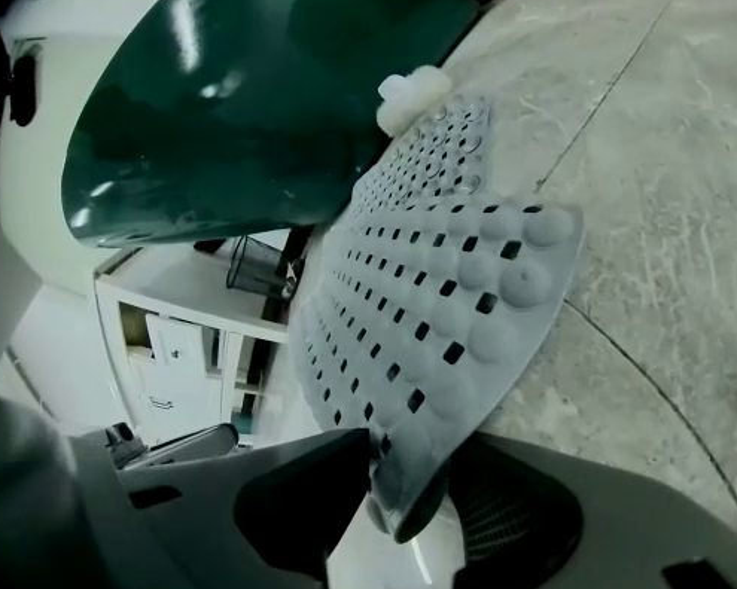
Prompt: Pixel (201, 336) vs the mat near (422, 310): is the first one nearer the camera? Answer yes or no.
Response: No.

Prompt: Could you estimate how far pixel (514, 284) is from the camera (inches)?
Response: Roughly 3.4 in.

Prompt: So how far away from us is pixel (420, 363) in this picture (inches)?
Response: Roughly 4.3 in.

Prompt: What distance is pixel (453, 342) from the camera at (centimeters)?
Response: Roughly 9.9 cm.

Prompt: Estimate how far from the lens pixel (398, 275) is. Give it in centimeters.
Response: Roughly 14.7 cm.

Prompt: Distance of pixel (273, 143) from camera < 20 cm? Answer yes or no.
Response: No.

